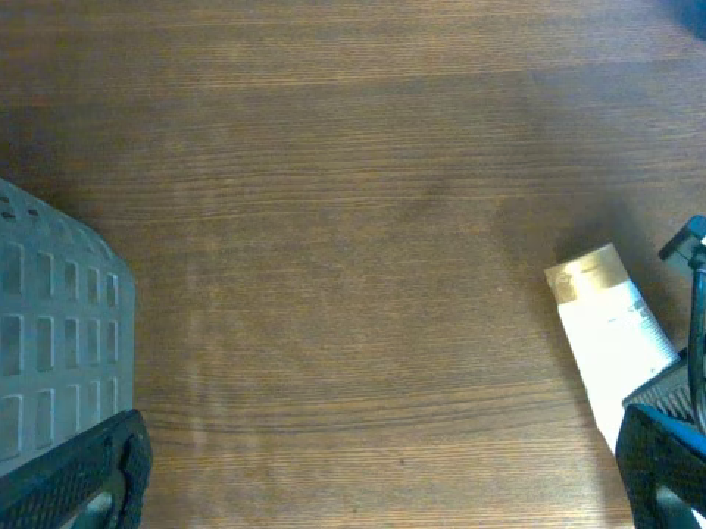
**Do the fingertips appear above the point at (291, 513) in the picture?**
yes

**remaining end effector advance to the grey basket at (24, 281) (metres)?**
0.124m

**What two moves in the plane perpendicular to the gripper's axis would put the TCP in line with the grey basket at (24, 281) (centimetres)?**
left by 16.9cm and down by 3.2cm

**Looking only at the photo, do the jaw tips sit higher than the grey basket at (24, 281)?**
no

